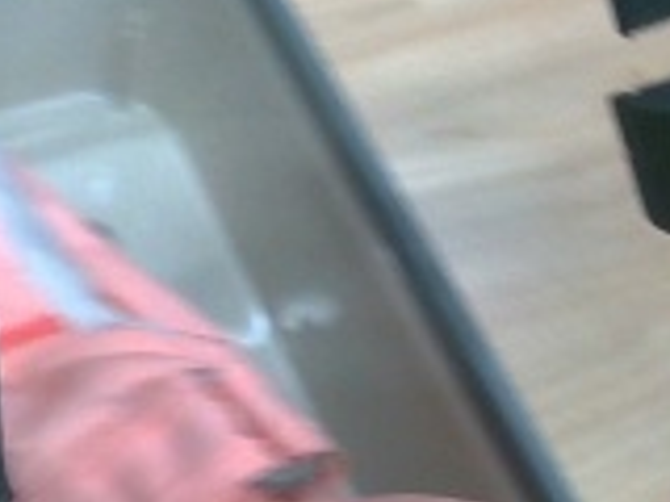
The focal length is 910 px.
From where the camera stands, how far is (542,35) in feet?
1.214

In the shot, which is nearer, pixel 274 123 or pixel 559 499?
pixel 559 499

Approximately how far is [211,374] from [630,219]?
238 mm

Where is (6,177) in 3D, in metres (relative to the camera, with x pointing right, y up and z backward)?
(-0.059, 0.013, -0.162)

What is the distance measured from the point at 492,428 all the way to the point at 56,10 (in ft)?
0.575

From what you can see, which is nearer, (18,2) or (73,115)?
(18,2)

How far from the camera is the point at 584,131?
0.351 metres

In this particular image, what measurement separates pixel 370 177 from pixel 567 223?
13.8cm

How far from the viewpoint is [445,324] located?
0.200m

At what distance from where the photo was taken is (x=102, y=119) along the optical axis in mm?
300

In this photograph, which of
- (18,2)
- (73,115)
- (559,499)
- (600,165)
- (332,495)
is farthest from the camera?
(600,165)

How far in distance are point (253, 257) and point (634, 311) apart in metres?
0.132

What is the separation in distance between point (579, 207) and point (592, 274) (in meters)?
0.027

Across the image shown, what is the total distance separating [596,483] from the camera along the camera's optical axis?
281 mm

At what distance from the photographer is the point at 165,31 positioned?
0.901 ft

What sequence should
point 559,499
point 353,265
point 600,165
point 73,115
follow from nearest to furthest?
point 559,499
point 353,265
point 73,115
point 600,165

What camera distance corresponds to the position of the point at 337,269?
231mm

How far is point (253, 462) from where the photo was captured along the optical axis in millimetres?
119

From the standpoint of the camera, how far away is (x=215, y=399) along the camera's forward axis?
0.128 metres

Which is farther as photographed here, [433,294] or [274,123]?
[274,123]

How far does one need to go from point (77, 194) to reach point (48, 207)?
120 millimetres

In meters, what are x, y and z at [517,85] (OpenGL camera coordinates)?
(0.067, 0.061, -0.354)

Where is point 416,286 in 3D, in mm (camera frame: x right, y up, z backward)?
(18, -8, -205)
